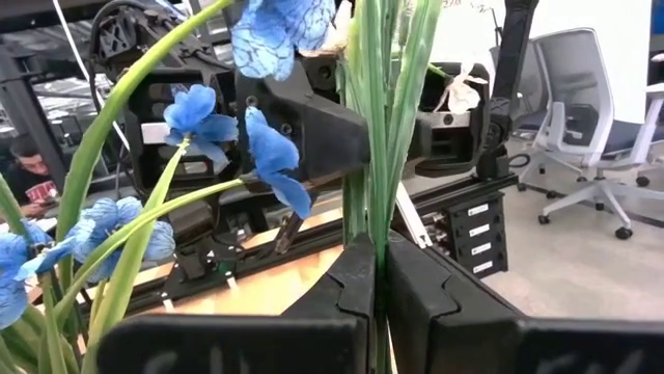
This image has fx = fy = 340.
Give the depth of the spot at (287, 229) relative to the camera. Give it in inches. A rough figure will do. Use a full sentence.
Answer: Along the camera's viewing axis, the spot at (287, 229) is 23 inches out.
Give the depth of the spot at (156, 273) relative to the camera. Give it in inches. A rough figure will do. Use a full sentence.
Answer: Along the camera's viewing axis, the spot at (156, 273) is 26 inches out.
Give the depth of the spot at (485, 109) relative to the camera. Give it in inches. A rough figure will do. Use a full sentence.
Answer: Along the camera's viewing axis, the spot at (485, 109) is 8 inches out.
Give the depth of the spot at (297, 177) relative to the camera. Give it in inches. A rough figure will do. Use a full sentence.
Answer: Along the camera's viewing axis, the spot at (297, 177) is 5 inches out.
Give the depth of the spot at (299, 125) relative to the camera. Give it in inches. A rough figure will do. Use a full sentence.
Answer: Along the camera's viewing axis, the spot at (299, 125) is 5 inches out.
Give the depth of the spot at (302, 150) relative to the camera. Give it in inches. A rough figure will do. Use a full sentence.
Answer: Along the camera's viewing axis, the spot at (302, 150) is 5 inches out.
